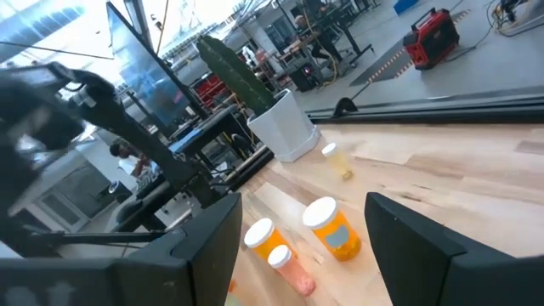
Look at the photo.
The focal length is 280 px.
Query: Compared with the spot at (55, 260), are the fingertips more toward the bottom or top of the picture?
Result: Top.
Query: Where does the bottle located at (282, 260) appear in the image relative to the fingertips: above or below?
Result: Below.
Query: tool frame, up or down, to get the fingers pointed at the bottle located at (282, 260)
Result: Down.
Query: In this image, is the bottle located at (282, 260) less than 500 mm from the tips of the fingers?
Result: Yep.
